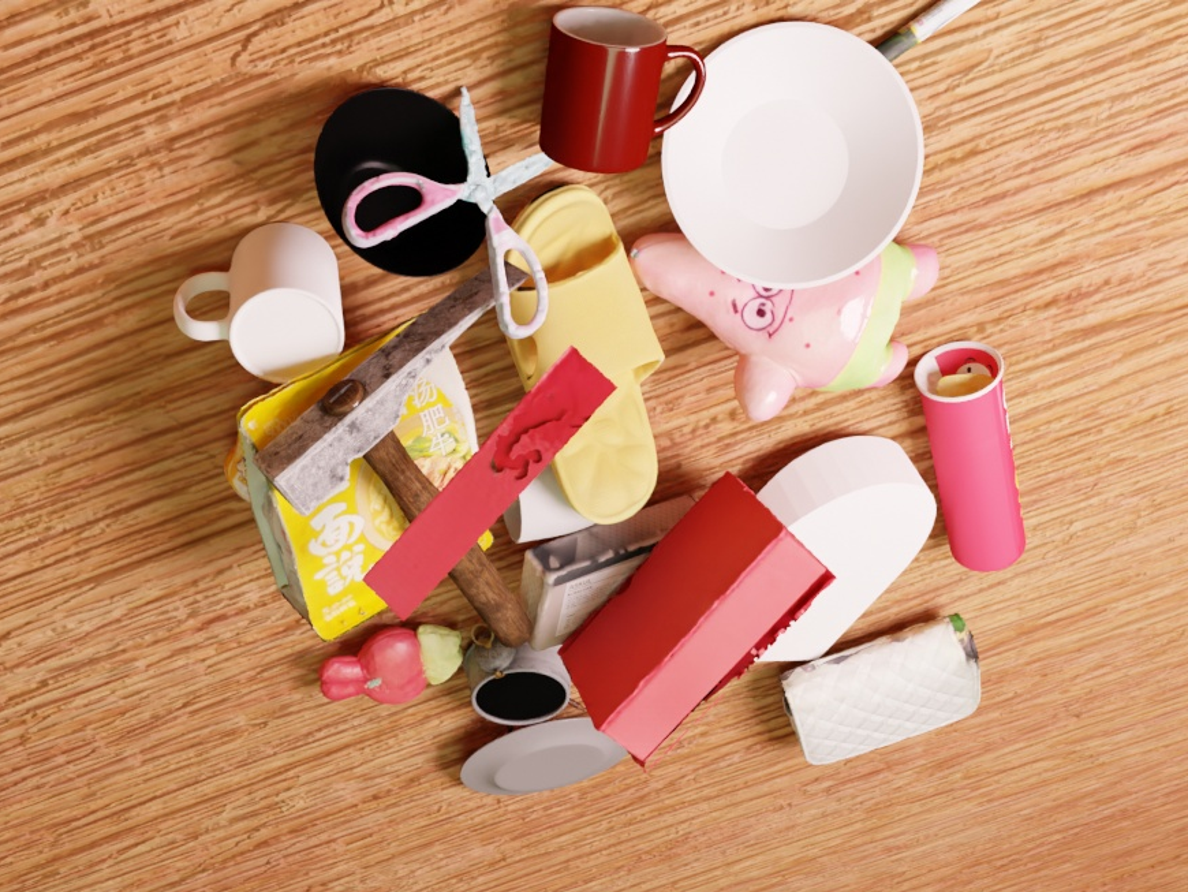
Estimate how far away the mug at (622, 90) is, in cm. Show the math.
Edge pixels: (622, 9), (622, 173)
Actual size ≈ 10.6 cm
Size in the image = 173 - 9 = 164 px
Focal length ≈ 1250 px
Distance from the camera = focal length × actual size / size in the image = 1250 × 10.6 / 164 = 80.8 cm
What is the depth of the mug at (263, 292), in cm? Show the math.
Edge pixels: (173, 302), (342, 302)
Actual size ≈ 11.5 cm
Size in the image = 342 - 173 = 169 px
Distance from the camera = focal length × actual size / size in the image = 1250 × 11.5 / 169 = 85.1 cm
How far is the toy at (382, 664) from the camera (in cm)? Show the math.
Edge pixels: (319, 669), (461, 664)
Actual size ≈ 12.8 cm
Size in the image = √((461 - 319)² + (669 - 664)²) = 142 px
Distance from the camera = focal length × actual size / size in the image = 1250 × 12.8 / 142 = 112.7 cm
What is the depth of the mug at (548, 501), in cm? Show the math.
Edge pixels: (509, 536), (565, 495)
Actual size ≈ 5.7 cm
Size in the image = √((565 - 509)² + (536 - 495)²) = 69 px
Distance from the camera = focal length × actual size / size in the image = 1250 × 5.7 / 69 = 103.3 cm
